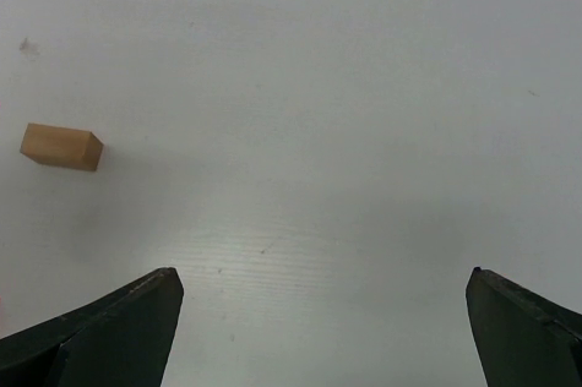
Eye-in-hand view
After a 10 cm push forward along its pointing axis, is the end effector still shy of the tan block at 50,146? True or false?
True
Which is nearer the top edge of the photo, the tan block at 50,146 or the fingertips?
The tan block at 50,146 is closer to the top edge than the fingertips.
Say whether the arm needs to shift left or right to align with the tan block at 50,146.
The tan block at 50,146 lies to the gripper's left.
